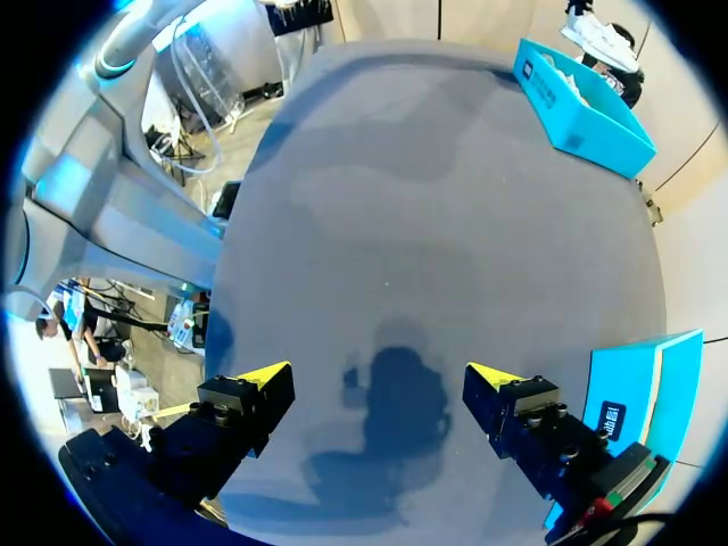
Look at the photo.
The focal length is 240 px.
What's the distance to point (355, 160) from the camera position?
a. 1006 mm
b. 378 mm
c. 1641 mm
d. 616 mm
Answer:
b.
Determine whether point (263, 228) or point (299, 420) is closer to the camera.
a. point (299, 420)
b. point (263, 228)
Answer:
a.
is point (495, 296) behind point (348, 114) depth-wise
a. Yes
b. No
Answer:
b.
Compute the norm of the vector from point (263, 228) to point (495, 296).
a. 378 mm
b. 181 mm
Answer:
a.
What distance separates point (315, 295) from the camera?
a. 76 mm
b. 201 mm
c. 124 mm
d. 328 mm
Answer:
d.
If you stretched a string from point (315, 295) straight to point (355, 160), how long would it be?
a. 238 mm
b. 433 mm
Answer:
a.
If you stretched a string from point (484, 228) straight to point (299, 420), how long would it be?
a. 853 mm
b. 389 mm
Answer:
b.
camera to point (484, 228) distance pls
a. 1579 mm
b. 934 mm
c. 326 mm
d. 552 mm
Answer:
c.
